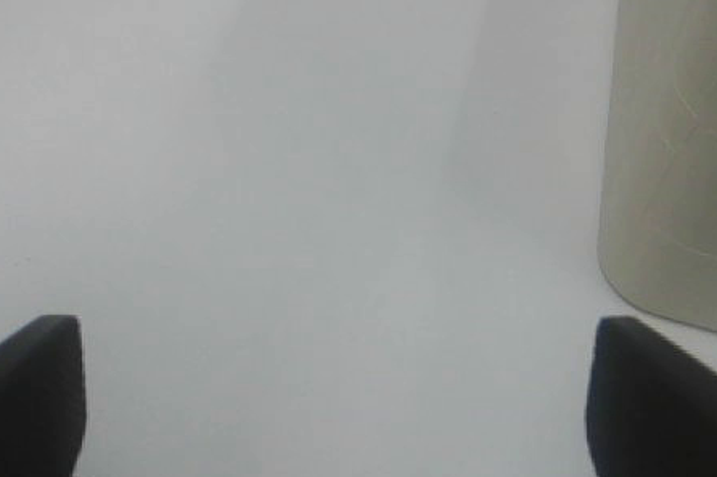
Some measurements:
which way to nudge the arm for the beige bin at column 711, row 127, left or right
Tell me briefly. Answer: From what I can see, right.
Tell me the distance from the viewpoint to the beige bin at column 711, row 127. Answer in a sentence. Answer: The beige bin at column 711, row 127 sits about 12.1 inches away.
